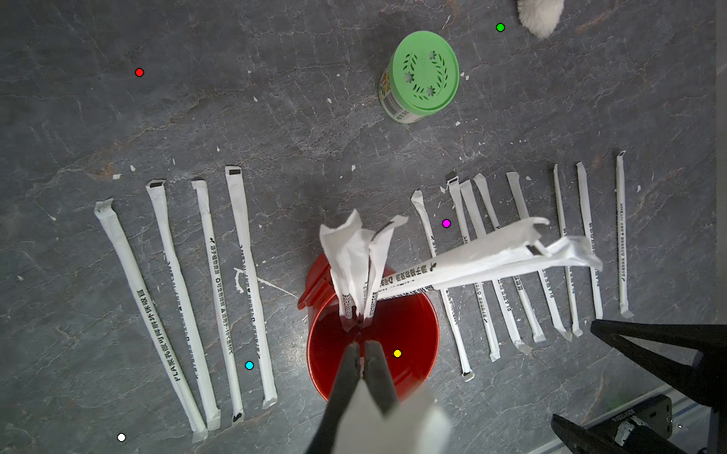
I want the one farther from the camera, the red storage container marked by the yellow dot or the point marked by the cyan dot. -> The point marked by the cyan dot
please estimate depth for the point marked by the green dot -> Approximately 12.2 in
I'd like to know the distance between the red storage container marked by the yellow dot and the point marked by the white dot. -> Approximately 10.8 in
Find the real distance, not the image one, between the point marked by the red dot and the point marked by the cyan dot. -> Approximately 11.0 in
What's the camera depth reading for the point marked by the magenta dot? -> Approximately 12.1 in
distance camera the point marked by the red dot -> Approximately 8.9 in
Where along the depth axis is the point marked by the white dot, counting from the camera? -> Approximately 9.5 in
